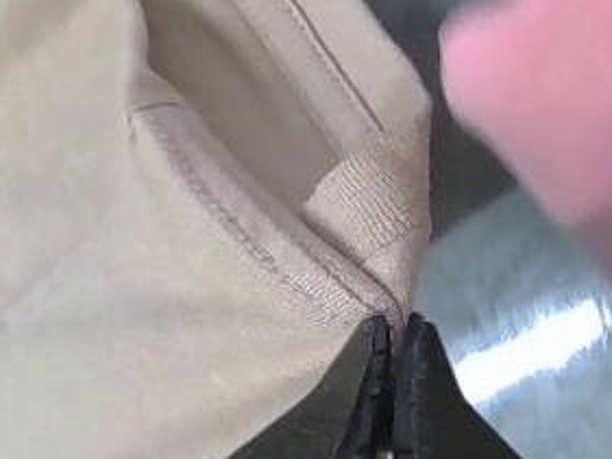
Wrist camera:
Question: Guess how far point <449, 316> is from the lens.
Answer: Close to 20.7 cm.

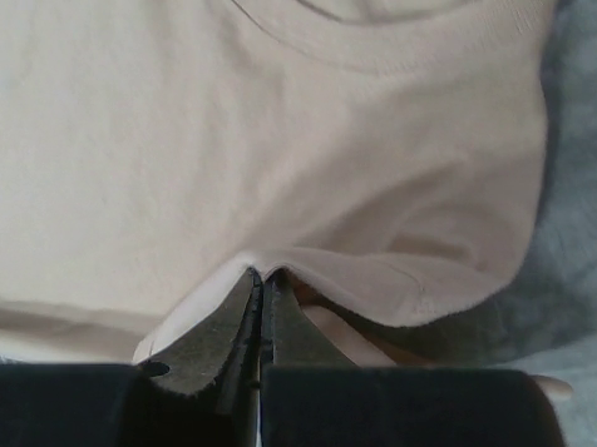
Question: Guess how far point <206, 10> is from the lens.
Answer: Close to 21.4 cm.

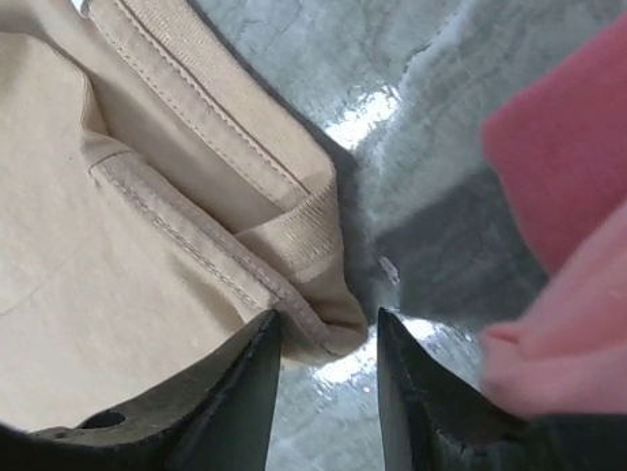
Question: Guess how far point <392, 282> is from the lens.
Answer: Close to 15.2 cm.

